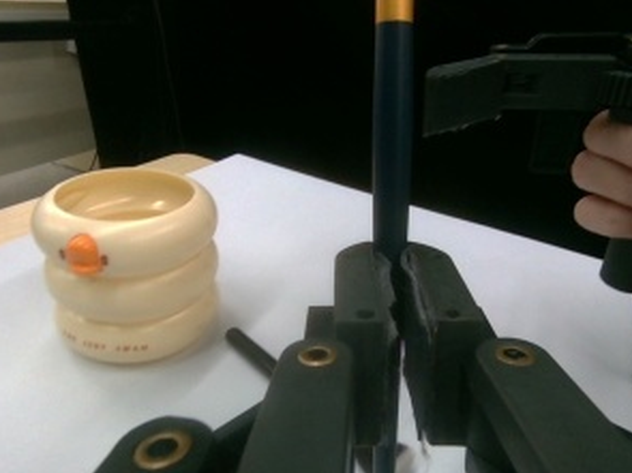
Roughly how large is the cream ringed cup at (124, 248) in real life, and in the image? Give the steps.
True size ≈ 12.7 cm
Edges: (124, 168), (124, 362)
Size in pixels = 362 - 168 = 194 px
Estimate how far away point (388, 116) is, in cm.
8.3
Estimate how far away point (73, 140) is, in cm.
160.2
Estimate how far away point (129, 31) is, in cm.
123.1
